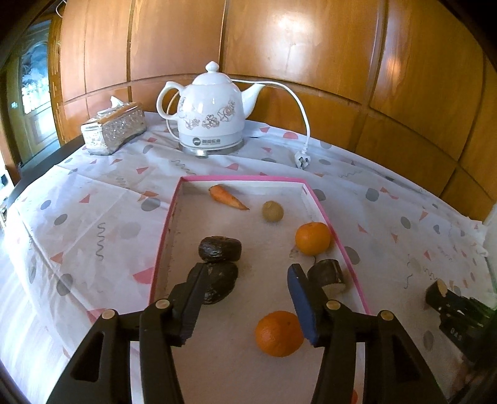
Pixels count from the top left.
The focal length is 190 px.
Turning the camera which way, left or right, would fail to move the glittery box near [106, 132] toward the centre of the frame?
1: right
2: left
-> 1
Pulling a blind down over this picture from the top, which disappears first: the white teapot or the whole brown kiwi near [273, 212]?
1: the whole brown kiwi
2: the white teapot
-> 2
